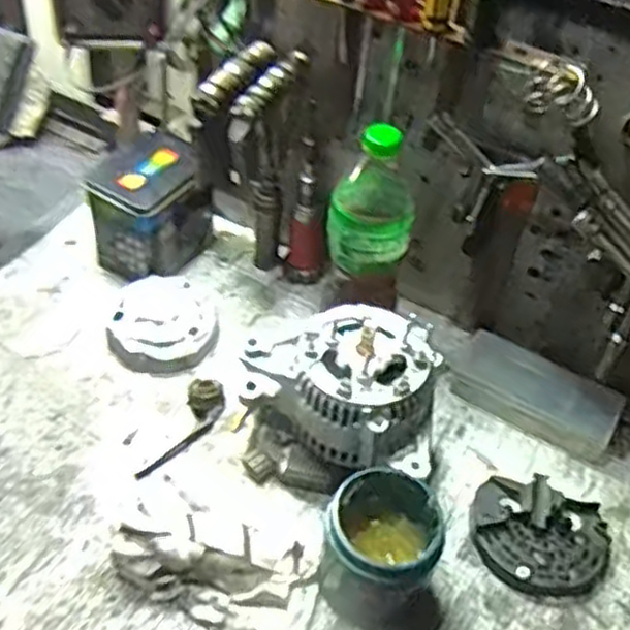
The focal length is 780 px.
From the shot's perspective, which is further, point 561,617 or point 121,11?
point 121,11

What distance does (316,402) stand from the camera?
0.66 metres

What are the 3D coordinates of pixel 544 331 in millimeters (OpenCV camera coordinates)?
(241, 16, 832)

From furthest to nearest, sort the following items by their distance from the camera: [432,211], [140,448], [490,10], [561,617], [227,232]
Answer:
[227,232] > [432,211] > [140,448] > [561,617] > [490,10]

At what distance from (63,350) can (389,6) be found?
47.5 cm

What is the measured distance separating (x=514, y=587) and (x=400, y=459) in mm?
150

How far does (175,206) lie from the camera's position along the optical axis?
85.2cm

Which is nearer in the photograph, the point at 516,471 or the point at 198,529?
the point at 198,529

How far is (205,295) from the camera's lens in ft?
2.85

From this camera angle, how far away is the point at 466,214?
0.75 m

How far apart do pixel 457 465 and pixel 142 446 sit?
0.999 feet

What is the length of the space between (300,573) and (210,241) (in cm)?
43.5

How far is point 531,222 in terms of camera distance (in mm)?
754

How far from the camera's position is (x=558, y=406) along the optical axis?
0.81 metres

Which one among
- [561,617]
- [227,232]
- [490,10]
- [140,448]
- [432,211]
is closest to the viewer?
[490,10]

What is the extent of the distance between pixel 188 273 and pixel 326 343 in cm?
28.6

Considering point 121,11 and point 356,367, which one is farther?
point 121,11

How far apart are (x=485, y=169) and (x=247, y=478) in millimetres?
357

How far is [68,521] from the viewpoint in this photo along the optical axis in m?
0.69

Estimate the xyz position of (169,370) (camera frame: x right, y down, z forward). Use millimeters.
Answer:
(-151, 57, 813)

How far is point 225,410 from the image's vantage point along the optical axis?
78.1 centimetres

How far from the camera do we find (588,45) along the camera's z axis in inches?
24.31

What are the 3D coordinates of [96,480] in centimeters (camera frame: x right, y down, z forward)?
(-20.2, 15.3, 72.3)
